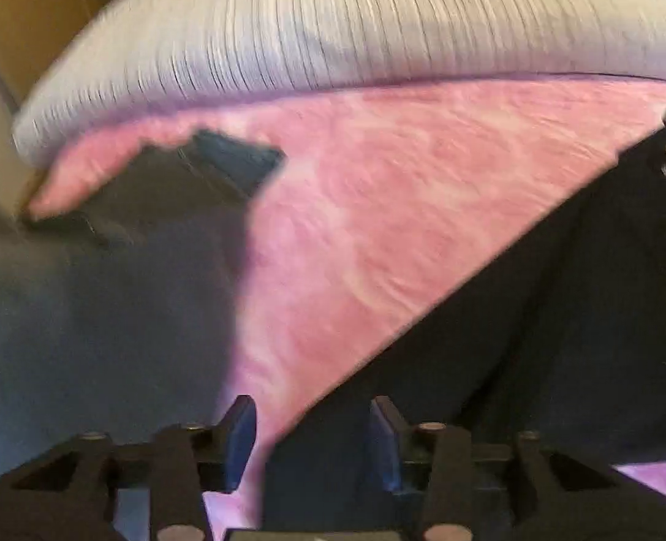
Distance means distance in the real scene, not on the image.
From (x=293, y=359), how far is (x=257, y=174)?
0.700 feet

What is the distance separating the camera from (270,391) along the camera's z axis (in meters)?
0.333

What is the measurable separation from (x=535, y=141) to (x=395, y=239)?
0.656ft

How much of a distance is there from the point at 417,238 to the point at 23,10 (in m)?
1.675

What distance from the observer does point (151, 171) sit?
442 mm

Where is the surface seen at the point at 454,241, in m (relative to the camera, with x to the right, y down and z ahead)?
(0.106, -0.026, 0.392)

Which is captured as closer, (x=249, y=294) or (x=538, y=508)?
(x=538, y=508)

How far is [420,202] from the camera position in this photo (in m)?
0.422

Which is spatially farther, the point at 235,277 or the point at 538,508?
the point at 235,277

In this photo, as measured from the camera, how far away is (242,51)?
0.507 metres

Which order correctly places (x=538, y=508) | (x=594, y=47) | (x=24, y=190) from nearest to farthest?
(x=538, y=508) < (x=594, y=47) < (x=24, y=190)

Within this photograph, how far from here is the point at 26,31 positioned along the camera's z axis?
1.197m

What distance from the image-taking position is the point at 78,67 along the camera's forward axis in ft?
1.718

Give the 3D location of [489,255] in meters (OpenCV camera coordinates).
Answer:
(0.134, -0.014, 0.376)

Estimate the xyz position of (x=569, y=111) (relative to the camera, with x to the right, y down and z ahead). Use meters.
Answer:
(0.276, -0.189, 0.463)

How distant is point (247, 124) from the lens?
537 mm

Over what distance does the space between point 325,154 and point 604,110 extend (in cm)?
34.6

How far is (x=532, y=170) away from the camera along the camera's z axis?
0.422 meters

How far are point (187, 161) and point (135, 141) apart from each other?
0.485ft

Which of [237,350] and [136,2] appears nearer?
[237,350]

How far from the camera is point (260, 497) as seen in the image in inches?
11.16

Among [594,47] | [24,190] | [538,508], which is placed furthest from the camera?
[24,190]

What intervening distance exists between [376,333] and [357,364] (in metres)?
0.030
